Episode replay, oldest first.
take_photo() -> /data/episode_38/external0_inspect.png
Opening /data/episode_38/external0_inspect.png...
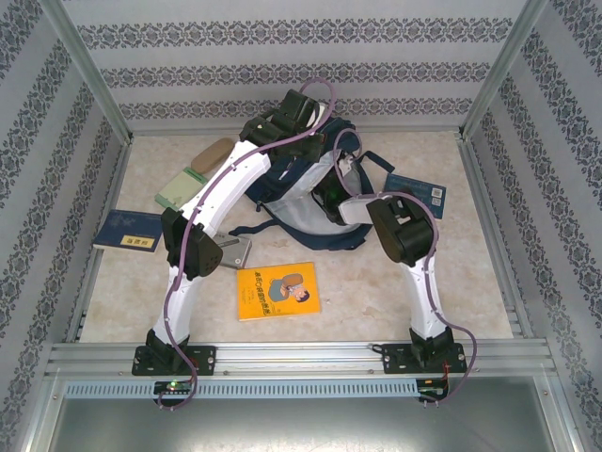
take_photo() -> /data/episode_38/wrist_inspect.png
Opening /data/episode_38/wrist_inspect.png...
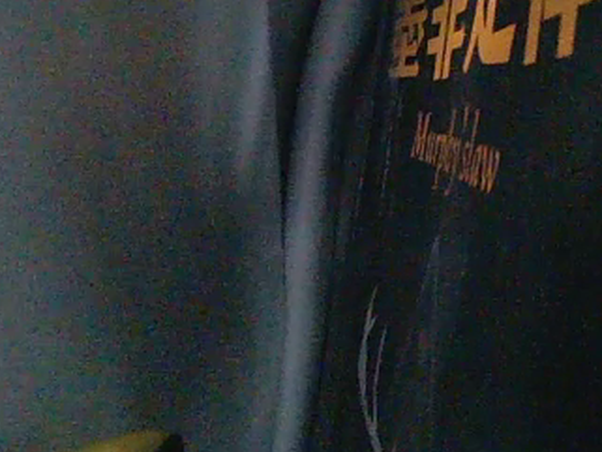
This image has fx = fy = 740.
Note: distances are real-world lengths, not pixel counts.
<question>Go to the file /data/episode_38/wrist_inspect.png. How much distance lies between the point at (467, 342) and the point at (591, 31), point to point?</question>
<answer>37 mm</answer>
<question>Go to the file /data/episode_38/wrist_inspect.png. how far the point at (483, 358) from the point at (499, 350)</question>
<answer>5 mm</answer>
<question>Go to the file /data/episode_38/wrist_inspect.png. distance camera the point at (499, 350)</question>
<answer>70 mm</answer>
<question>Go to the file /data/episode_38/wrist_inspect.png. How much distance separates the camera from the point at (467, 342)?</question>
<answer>80 mm</answer>
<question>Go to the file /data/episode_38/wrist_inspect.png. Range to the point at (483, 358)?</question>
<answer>74 mm</answer>
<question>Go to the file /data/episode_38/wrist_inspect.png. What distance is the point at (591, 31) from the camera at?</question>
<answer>57 mm</answer>
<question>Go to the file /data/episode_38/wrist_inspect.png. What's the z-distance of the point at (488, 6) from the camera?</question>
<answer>85 mm</answer>
